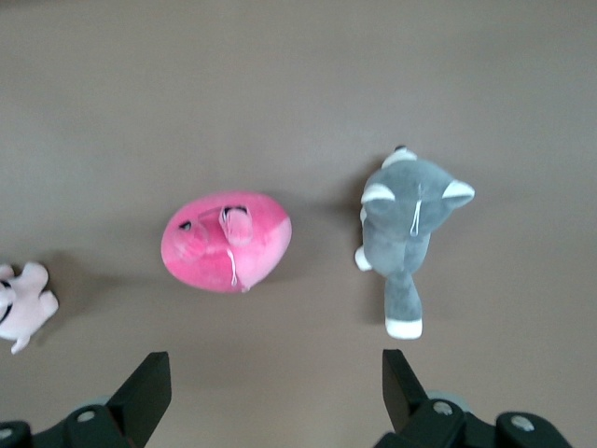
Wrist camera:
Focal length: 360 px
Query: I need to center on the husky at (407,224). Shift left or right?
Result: right
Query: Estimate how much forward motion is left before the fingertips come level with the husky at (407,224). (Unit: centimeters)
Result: 30.4 centimeters
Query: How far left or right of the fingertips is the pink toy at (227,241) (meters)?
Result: left 0.077 meters
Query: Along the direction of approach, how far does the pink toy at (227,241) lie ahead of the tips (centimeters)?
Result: 28.5 centimeters
